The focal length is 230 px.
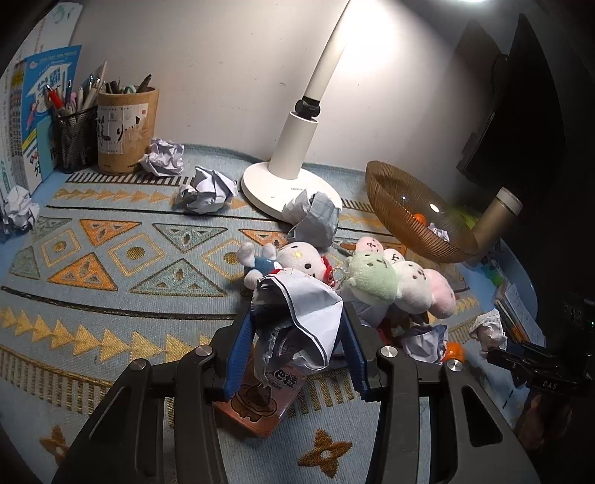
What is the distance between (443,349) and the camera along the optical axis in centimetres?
16.6

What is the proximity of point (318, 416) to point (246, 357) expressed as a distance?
10.0 centimetres

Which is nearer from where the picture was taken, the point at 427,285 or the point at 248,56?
the point at 427,285

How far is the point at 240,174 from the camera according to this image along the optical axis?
1.121 ft

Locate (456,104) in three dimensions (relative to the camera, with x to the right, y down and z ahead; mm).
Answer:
(385, -342, 361)

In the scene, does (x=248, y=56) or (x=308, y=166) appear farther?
(x=308, y=166)

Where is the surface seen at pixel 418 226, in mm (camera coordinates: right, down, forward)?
(167, -29, 277)

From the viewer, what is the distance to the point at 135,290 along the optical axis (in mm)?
157

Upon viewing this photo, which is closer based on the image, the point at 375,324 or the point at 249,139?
the point at 375,324

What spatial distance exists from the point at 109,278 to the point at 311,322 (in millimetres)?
180

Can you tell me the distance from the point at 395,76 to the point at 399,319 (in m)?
0.420

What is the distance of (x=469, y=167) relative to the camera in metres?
0.371

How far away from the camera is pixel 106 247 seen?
17.0cm

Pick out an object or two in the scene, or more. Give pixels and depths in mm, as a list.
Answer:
- desk lamp (294, 149): 313 mm
- pale blue mat (123, 298): 147 mm
- crumpled paper (298, 317): 100 mm

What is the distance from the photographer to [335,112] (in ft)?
1.169

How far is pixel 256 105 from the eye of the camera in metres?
0.319

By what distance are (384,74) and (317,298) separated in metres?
0.427

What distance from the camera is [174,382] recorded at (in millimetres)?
61
